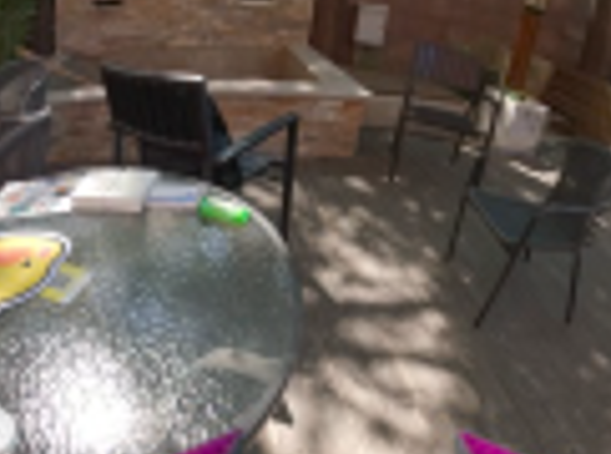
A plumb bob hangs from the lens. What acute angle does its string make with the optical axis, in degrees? around 59 deg
